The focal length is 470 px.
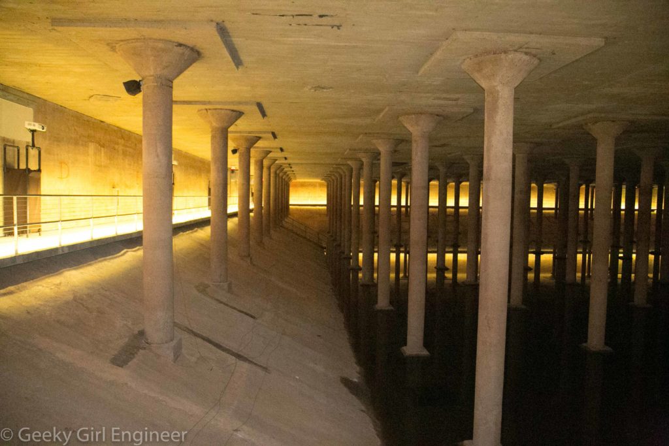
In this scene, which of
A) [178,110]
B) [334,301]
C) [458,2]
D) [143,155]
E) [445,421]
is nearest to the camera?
[458,2]

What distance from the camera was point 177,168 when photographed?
26.8 metres

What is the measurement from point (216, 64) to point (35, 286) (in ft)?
16.1

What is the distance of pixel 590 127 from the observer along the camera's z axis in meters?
13.0

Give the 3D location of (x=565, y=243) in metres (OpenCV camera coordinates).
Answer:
(15.32, 1.39, 31.17)

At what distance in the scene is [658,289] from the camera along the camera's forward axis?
2223 cm

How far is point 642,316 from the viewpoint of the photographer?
16906mm

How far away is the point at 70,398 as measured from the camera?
5363 millimetres

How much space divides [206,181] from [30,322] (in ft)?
96.9

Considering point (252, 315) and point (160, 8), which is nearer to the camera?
point (160, 8)

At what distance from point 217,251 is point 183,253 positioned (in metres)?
2.75

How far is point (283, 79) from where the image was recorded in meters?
9.24

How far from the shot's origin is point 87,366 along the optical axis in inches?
242

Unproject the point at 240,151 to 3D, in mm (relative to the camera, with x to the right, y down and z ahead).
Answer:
(-3620, -2730, 18016)

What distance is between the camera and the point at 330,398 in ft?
29.6

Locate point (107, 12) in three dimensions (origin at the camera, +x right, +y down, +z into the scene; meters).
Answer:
(-2.91, -2.70, 6.02)

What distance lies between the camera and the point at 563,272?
89.1 feet

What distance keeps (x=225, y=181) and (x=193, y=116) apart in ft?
7.74

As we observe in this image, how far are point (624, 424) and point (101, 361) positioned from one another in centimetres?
908

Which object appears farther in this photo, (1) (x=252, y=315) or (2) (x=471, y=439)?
(1) (x=252, y=315)

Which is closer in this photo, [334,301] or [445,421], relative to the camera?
[445,421]

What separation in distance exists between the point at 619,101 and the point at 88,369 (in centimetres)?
1160

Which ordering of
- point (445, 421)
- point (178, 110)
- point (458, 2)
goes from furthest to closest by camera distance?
1. point (178, 110)
2. point (445, 421)
3. point (458, 2)
